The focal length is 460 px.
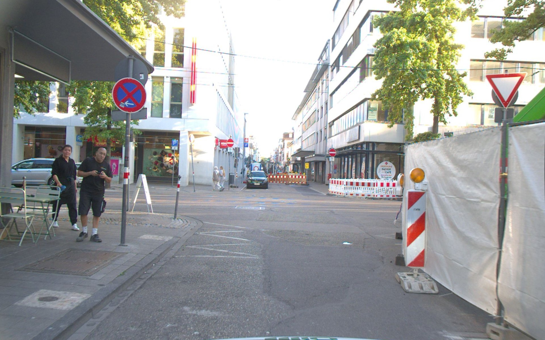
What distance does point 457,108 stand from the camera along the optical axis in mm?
33702

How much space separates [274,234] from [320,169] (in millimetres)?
47603

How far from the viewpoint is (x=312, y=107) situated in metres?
71.8

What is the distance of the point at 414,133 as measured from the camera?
3336cm

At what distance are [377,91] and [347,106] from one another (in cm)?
1054

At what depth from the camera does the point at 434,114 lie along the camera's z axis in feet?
94.1

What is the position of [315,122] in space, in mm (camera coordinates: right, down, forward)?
(5550, -6171, 65724)

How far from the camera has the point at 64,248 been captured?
25.1 feet

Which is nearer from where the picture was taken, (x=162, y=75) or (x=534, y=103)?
(x=534, y=103)

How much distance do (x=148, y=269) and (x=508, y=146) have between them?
5159mm

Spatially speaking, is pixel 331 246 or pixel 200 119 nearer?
pixel 331 246

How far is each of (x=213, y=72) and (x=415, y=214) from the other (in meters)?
30.7

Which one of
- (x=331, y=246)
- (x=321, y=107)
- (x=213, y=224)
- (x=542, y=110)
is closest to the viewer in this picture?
(x=542, y=110)

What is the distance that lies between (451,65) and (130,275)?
3228 centimetres

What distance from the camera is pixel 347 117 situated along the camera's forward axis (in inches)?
1637

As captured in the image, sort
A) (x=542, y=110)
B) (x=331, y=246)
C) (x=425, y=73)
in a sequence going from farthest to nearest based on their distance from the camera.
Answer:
(x=425, y=73) → (x=331, y=246) → (x=542, y=110)

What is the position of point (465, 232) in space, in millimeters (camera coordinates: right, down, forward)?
(2137, 707, 5188)

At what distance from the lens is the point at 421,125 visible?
33.7m

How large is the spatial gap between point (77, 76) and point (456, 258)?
9976mm

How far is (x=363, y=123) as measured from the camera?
3392 centimetres

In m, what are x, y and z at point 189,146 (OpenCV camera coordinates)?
(-6.41, -1.43, 33.63)

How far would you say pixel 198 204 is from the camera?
19.5 metres
